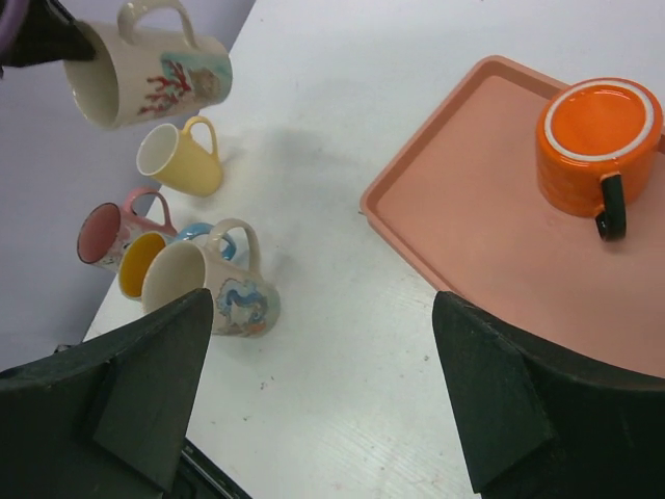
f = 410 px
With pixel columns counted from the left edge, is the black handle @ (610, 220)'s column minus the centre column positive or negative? positive
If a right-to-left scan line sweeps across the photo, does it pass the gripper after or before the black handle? after
